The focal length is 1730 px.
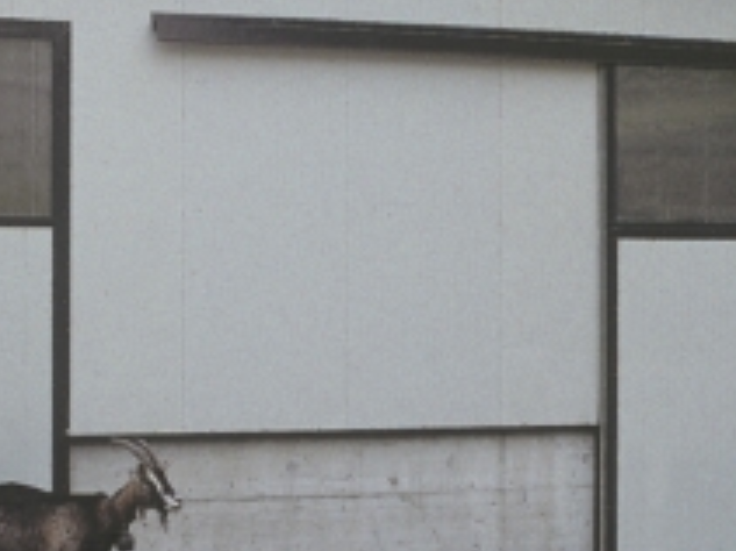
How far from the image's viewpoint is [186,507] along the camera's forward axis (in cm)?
843

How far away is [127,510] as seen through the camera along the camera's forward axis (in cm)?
786

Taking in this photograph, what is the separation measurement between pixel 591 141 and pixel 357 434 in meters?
1.99

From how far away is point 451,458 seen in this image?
29.3 ft

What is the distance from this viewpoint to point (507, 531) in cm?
903

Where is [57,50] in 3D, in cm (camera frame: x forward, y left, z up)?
(818, 148, 108)

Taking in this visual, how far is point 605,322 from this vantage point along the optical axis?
30.2 ft

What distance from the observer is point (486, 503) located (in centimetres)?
900

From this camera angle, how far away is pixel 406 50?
347 inches

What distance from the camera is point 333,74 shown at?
8.72 metres

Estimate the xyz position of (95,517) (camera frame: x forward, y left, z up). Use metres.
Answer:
(7.76, 1.23, -1.10)

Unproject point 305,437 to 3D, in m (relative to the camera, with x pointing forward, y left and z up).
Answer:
(8.62, 0.32, -0.81)

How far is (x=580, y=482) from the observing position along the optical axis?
9197mm
